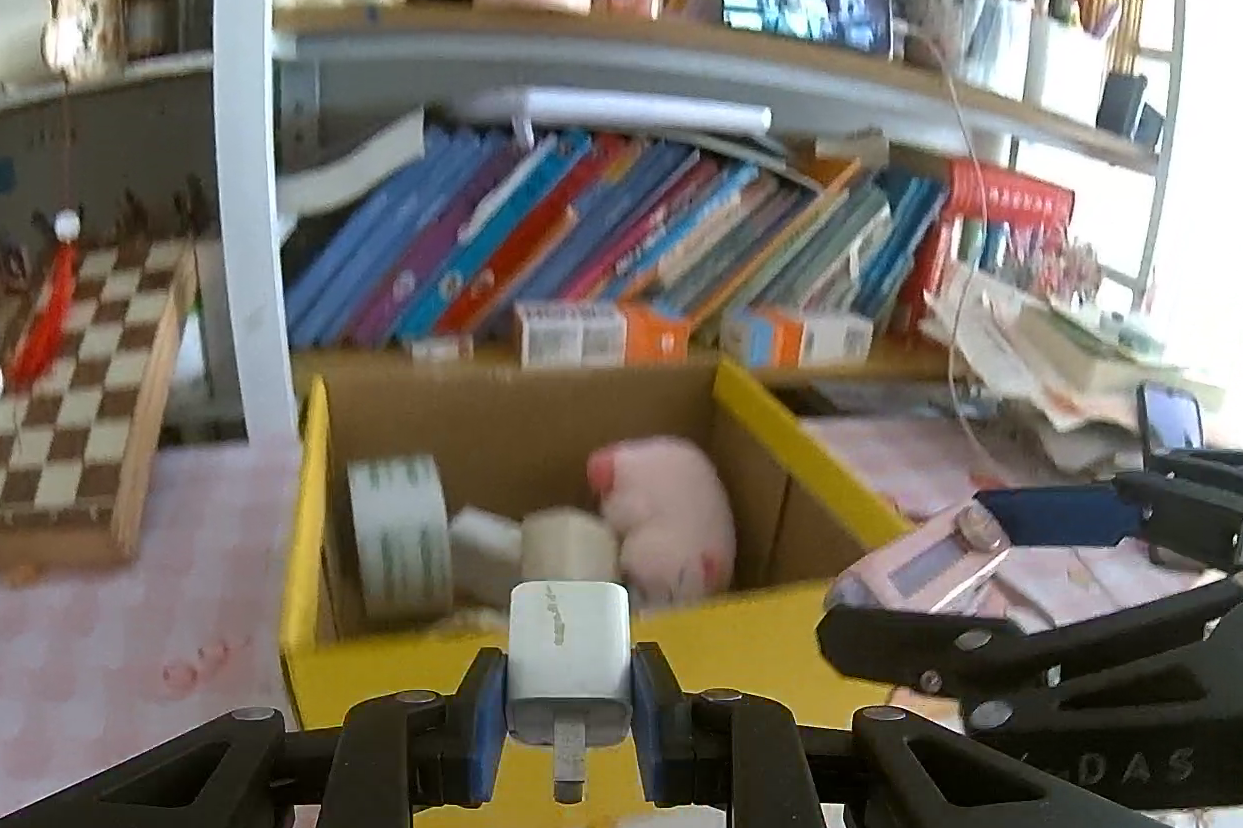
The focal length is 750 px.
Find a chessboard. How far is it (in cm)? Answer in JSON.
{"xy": [53, 481], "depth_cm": 38.3}
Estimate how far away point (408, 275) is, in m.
0.609
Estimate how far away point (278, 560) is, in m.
0.431
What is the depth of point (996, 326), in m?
0.646
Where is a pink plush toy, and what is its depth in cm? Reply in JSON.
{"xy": [664, 503], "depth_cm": 39.4}
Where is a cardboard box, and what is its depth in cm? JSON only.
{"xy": [509, 436], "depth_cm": 42.1}
